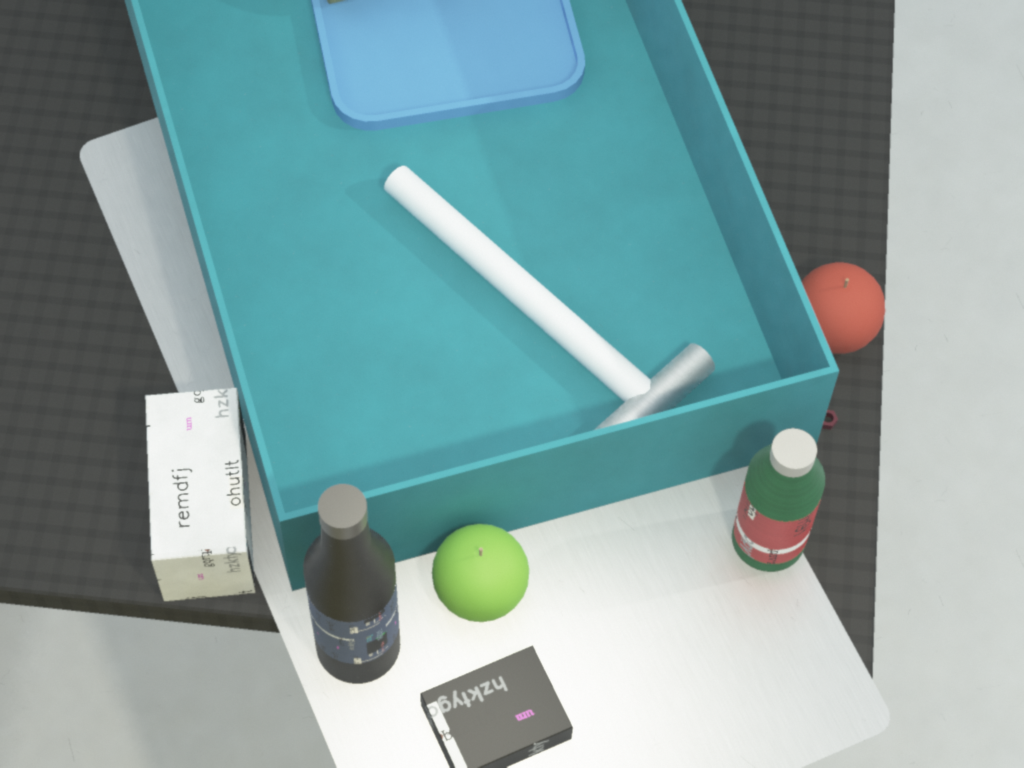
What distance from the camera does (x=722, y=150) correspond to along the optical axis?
5.514ft

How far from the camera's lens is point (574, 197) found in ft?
5.764

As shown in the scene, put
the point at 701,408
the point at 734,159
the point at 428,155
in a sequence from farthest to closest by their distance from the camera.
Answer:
the point at 428,155
the point at 734,159
the point at 701,408

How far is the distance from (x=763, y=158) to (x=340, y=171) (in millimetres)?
336

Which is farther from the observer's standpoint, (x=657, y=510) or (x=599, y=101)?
(x=599, y=101)

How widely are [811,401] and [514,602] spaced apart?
0.254 meters

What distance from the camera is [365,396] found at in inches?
65.78

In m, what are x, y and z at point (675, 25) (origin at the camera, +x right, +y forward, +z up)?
(0.125, 1.719, 0.275)

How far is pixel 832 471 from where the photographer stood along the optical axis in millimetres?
1652

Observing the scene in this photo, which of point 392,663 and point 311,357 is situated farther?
point 311,357

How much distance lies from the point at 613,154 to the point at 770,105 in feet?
0.452

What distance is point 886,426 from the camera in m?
2.521

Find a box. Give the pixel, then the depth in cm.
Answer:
(199, 494), 155.3 cm

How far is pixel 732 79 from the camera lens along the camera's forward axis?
1.817m

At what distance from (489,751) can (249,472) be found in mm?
284

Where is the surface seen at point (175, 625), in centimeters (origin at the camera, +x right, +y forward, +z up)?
(-36.0, 239.3, -25.8)

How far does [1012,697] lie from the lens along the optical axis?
7.781 ft

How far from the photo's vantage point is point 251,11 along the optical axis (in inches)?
72.30
